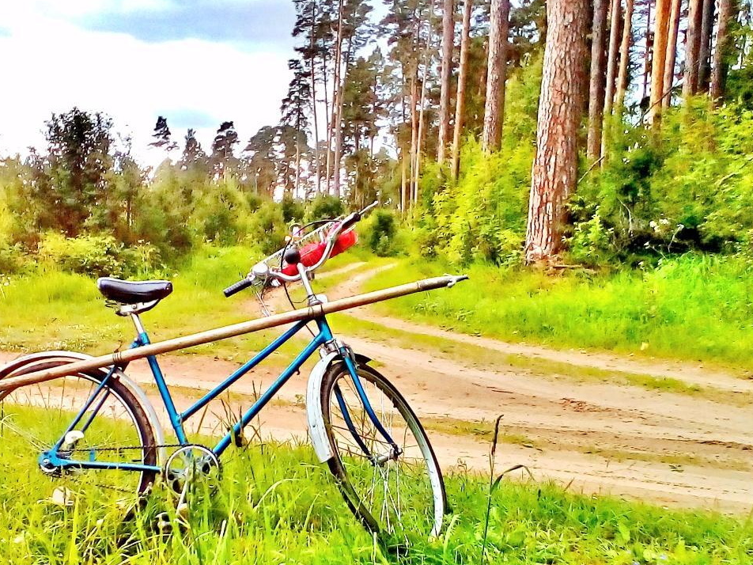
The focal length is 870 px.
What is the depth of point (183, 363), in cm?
299.3
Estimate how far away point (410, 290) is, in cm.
287.5
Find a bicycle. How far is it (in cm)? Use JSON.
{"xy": [136, 453], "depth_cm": 295.5}
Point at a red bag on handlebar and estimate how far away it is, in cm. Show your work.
Location: (319, 248)
Endpoints: (284, 270), (354, 234)
Size in the image = √((354 − 284)² + (270 − 234)²) = 79 px
Physical size ≈ 26.5 cm
Distance from the camera = focal length × physical size ÷ size in the image = 870 × 26.5 ÷ 79 = 291.8 cm
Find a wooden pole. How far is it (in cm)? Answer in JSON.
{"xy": [166, 348], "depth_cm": 297.3}
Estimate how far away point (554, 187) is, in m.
2.975
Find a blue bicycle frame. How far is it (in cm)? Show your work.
Location: (181, 419)
Endpoints: (39, 455), (354, 370)
Size in the image = √((354 − 39)² + (455 − 370)²) = 326 px
Physical size ≈ 109.8 cm
Distance from the camera = focal length × physical size ÷ size in the image = 870 × 109.8 ÷ 326 = 293.0 cm
